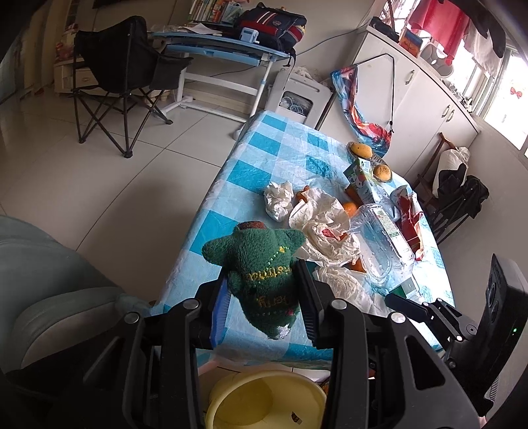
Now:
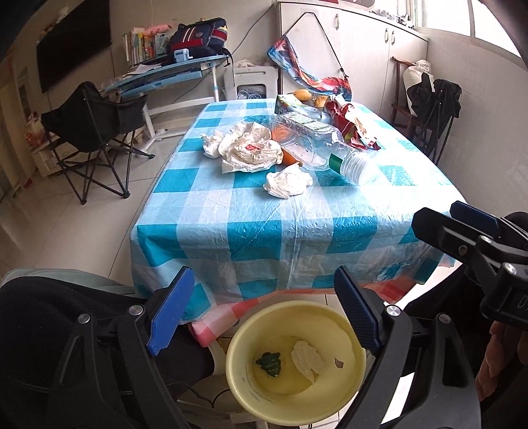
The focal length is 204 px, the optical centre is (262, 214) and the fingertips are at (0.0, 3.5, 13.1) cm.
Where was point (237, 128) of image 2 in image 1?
[313, 195]
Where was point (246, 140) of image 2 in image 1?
[325, 221]
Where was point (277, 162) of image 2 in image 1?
[351, 262]
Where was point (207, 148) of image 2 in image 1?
[273, 207]
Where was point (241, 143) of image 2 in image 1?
[319, 223]
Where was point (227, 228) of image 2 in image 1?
[288, 349]
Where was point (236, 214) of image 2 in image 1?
[299, 332]
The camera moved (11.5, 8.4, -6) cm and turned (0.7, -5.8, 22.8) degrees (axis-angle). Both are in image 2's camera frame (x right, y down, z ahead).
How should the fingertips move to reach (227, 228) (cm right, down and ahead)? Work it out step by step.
Same point in image 1: (288, 349)
Lens distortion: too large to triangulate
Estimated depth ≈ 20.1 cm
Right of the camera = (x - centre x) × depth / focal length = (227 - 262) × 20.1 / 204 = -3.4 cm
Down from the camera = (y - centre y) × depth / focal length = (228 - 214) × 20.1 / 204 = 1.4 cm
From the fingertips = (right, down, depth) - fingertips = (-3.4, 1.4, 20.1) - (0.0, 3.5, 13.1) = (-3.4, -2.1, 7.0) cm
Between the fingers? no
